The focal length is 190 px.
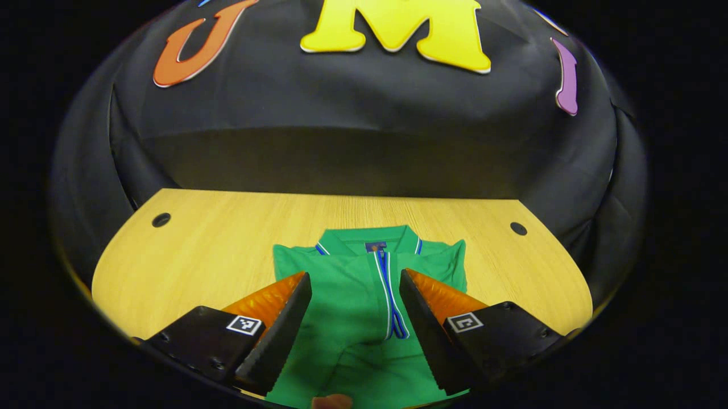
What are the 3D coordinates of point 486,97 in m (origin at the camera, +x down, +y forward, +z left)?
(-0.228, 0.218, -0.225)

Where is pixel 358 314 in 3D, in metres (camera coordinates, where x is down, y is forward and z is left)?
(0.132, 0.164, 0.006)

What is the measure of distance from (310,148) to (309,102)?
90mm

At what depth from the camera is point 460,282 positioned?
199mm

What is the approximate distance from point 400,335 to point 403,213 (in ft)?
0.80

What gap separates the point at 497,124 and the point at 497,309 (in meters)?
0.37

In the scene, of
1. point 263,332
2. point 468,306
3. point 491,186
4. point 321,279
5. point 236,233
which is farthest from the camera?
point 491,186

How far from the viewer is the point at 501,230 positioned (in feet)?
1.08

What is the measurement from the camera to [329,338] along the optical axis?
0.456 ft

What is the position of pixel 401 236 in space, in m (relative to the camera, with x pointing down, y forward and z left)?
(0.052, 0.279, -0.059)

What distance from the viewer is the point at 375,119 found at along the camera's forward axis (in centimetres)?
25.5

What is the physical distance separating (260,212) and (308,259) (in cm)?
16.9

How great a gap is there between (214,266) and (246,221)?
4.60 inches

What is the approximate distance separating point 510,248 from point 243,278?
1.574 feet

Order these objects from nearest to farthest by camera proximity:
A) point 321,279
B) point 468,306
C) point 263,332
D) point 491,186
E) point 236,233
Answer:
point 263,332 → point 468,306 → point 321,279 → point 236,233 → point 491,186

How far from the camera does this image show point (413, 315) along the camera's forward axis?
0.332 ft

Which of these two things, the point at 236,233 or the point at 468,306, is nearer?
the point at 468,306

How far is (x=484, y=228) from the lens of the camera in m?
0.33

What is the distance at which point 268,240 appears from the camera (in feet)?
0.85

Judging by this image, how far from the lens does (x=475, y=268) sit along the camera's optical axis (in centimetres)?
23.6

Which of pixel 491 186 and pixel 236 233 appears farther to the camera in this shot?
pixel 491 186

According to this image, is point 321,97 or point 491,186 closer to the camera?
point 321,97

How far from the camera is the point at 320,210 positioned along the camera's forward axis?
1.093 feet
